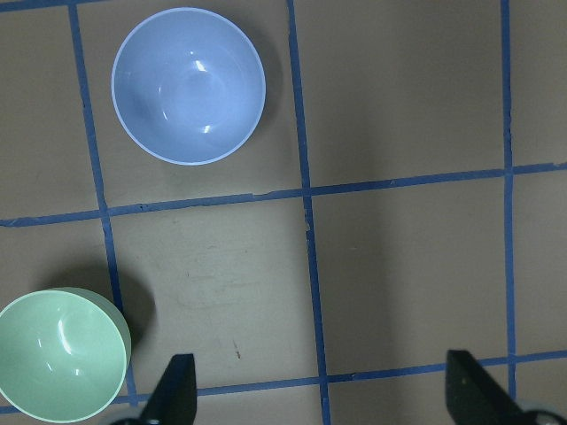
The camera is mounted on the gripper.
[request] the depth at the spot at (66,298)?
[a] 48.4 cm
[b] 15.4 cm
[c] 85.6 cm
[d] 27.3 cm
[reply] [a] 48.4 cm
[request] the depth at the spot at (457,251)?
[a] 49.8 cm
[b] 126.3 cm
[c] 79.3 cm
[d] 31.3 cm
[reply] [a] 49.8 cm
[request] the depth at the spot at (438,53)?
[a] 18.2 cm
[b] 46.7 cm
[c] 29.2 cm
[reply] [b] 46.7 cm
[request] the depth at the spot at (176,117)?
[a] 46.6 cm
[b] 70.8 cm
[c] 30.6 cm
[reply] [a] 46.6 cm
